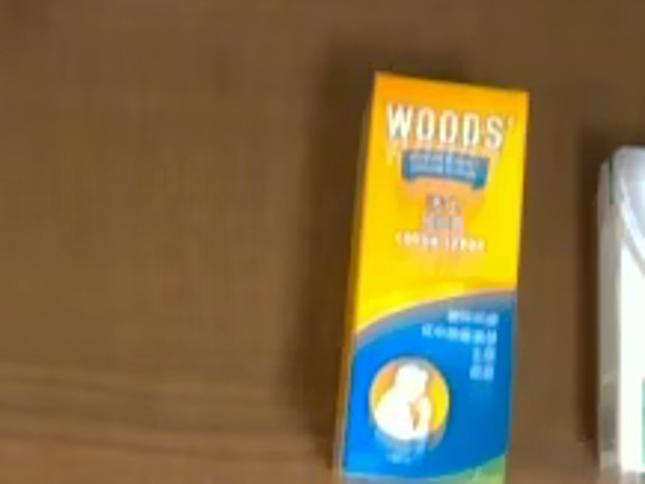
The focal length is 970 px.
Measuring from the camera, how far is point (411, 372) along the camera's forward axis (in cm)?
32.4

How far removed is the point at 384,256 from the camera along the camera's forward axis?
0.333 m

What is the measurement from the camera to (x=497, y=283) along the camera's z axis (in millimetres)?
334

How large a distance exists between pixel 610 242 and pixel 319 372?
0.123m

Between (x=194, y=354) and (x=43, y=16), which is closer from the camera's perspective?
(x=194, y=354)

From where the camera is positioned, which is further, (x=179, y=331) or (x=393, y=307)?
(x=179, y=331)

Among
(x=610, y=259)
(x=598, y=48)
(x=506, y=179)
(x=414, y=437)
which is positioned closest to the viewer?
(x=414, y=437)

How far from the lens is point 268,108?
0.388 meters

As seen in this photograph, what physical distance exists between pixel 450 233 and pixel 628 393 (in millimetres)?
90

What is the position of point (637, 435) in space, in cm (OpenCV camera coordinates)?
(11.4, 7.0, 34.4)

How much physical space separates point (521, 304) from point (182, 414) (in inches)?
5.40

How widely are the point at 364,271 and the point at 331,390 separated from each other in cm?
5.7

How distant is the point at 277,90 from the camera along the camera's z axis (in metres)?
0.390

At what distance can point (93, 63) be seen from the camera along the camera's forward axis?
1.271ft

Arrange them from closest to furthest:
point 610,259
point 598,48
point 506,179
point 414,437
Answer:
1. point 414,437
2. point 506,179
3. point 610,259
4. point 598,48

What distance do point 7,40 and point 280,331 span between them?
158 millimetres

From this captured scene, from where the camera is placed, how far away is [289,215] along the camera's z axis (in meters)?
0.378

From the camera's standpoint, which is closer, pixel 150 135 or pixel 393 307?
pixel 393 307

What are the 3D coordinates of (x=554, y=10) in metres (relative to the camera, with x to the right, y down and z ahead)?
(0.096, -0.096, 0.406)

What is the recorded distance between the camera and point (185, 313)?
366mm

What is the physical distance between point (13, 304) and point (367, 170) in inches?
5.59

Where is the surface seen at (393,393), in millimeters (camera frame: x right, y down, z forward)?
(24, 51, 322)

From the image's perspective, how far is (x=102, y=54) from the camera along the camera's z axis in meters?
0.388
